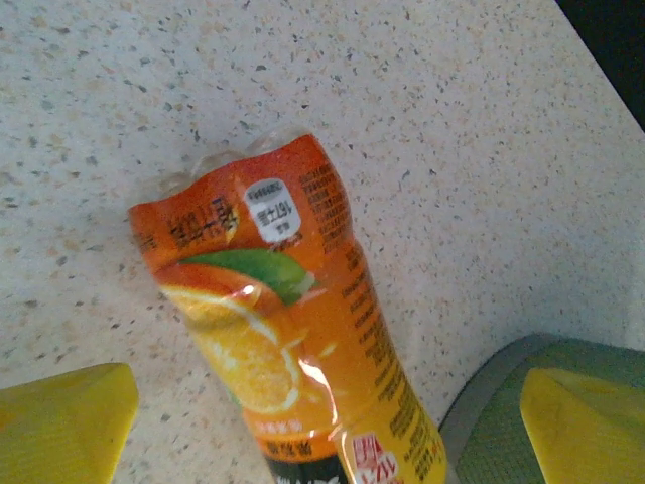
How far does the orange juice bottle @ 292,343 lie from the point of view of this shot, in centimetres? 10 cm
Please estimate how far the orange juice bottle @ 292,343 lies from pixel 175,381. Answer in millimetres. 68 mm
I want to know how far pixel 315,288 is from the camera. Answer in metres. 0.10 m
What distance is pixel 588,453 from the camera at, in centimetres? 7 cm
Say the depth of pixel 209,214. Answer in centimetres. 9 cm
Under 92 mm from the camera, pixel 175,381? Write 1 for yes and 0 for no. 0
